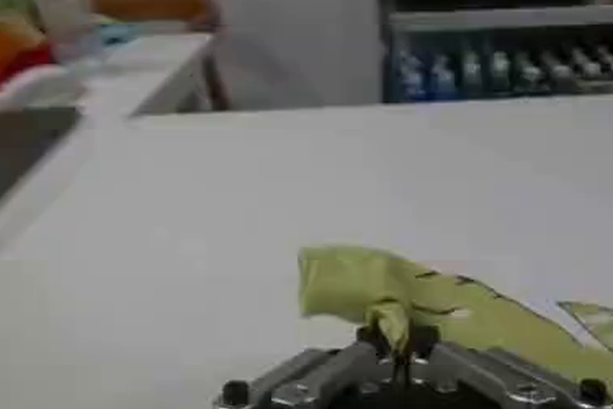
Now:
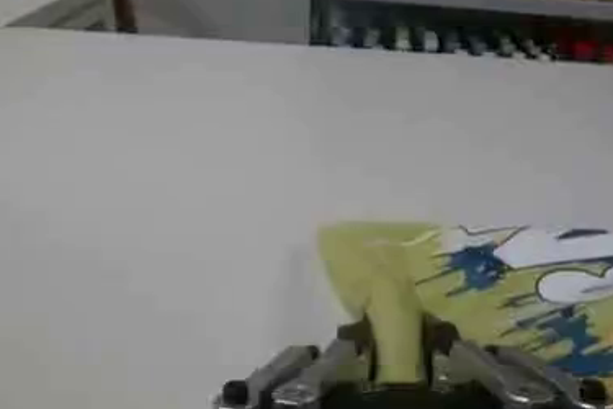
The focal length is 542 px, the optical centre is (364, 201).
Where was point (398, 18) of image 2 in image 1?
[465, 40]
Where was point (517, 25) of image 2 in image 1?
[589, 33]
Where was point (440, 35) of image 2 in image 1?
[509, 53]
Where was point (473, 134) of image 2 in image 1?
[552, 187]
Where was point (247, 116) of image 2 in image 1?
[342, 189]
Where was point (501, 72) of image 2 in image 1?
[574, 112]
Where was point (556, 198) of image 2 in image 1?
out of view
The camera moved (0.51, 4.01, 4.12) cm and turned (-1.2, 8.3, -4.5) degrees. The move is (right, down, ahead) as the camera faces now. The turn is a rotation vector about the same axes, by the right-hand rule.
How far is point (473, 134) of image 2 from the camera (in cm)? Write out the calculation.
In image 1: (552, 187)
Lens distortion: small
Corrected for the turn = (552, 187) rotated by (1.2, -8.3, 4.5) degrees = (469, 188)
Shift in y = 188 - 134 = 54 px
Pixels from centre = 188 - 201 = -13 px
Depth = (focal length * move down - pixels from centre * move ahead) / shift = (542 * 4.01 - (-13) * 4.12) / 54 = (2173.42 - (-53.56)) / 54 = 2226.98 / 54 = 41.2 cm
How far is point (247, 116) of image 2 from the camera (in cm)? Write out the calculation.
In image 1: (342, 189)
Lens distortion: small
Corrected for the turn = (342, 189) rotated by (1.2, -8.3, 4.5) degrees = (264, 172)
Shift in y = 172 - 116 = 56 px
Pixels from centre = 172 - 201 = -29 px
Depth = (focal length * move down - pixels from centre * move ahead) / shift = (542 * 4.01 - (-29) * 4.12) / 56 = (2173.42 - (-119.48)) / 56 = 2292.9 / 56 = 40.9 cm
